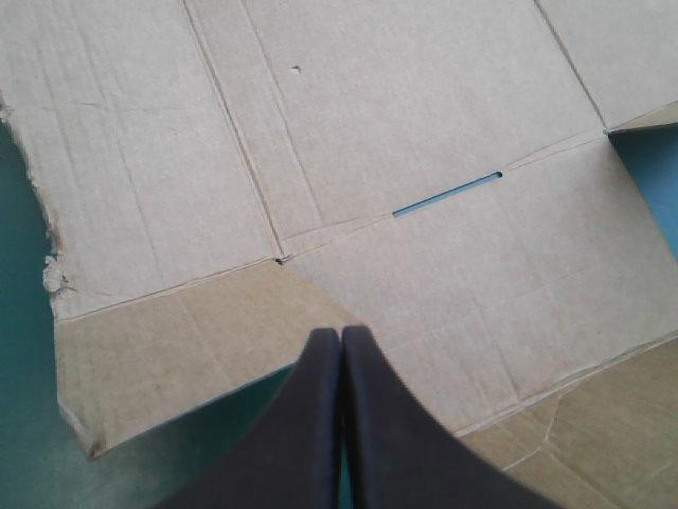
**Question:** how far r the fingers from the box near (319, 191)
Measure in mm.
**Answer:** 145

